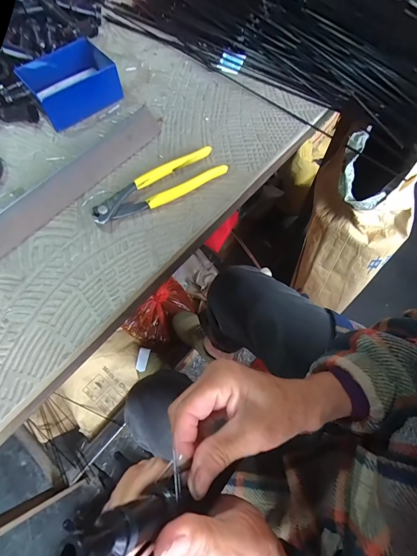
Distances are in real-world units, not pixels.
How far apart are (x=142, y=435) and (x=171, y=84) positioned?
51.6 cm

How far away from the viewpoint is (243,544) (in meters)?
0.162

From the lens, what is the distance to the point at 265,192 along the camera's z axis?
40.58 inches

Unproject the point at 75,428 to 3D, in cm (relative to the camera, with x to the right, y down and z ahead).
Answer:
(-41.4, 46.6, 93.1)

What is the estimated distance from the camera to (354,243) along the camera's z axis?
2.009 feet

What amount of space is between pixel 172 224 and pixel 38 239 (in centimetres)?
15.0

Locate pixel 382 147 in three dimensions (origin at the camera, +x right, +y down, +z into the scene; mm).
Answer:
(231, -174, 406)

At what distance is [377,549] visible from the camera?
0.703ft

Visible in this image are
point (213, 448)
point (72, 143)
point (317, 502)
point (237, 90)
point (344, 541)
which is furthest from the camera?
point (237, 90)

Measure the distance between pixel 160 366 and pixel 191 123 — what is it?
26.10 inches

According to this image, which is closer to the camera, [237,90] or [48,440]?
[237,90]

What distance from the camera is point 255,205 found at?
102.1 cm

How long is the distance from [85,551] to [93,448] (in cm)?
86.8

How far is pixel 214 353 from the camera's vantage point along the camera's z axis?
2.839 ft

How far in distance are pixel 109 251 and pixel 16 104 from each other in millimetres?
267

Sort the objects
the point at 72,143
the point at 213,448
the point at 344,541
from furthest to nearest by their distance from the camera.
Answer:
the point at 72,143 > the point at 344,541 > the point at 213,448

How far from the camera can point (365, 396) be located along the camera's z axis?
0.830ft

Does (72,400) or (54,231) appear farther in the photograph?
(72,400)

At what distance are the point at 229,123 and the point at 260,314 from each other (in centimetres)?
27.8

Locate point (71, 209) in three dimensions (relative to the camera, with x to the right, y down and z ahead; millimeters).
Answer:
(-162, -81, 355)

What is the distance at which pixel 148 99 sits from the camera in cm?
43.8

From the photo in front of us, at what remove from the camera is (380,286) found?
48.84 inches
